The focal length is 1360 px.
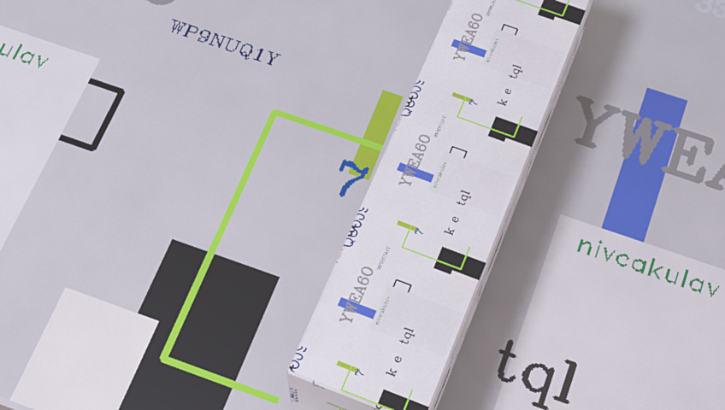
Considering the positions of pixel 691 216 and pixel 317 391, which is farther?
pixel 691 216

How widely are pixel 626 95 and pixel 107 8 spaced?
198 millimetres

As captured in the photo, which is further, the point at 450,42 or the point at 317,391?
the point at 450,42

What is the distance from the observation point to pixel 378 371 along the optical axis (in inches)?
16.41

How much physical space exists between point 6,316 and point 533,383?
0.18m

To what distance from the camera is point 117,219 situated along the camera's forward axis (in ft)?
1.58

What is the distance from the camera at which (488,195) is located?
1.450 ft

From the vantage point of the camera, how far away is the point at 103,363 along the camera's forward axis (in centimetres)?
46.0

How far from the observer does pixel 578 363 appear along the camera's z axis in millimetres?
462

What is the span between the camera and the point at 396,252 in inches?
17.05

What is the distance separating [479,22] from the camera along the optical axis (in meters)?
0.47

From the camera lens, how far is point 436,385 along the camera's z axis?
0.41 m

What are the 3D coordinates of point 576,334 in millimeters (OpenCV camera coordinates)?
(73, 44, 466)

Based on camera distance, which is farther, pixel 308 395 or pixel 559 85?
pixel 559 85

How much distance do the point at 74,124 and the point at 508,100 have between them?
159 millimetres

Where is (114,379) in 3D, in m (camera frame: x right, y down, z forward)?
(-0.083, 0.059, 0.458)

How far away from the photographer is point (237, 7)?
518 millimetres

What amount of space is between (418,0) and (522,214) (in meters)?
0.10

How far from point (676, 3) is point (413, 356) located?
0.19 m

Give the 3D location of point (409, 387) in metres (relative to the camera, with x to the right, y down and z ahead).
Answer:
(0.014, 0.056, 0.415)

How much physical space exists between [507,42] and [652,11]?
0.08 m
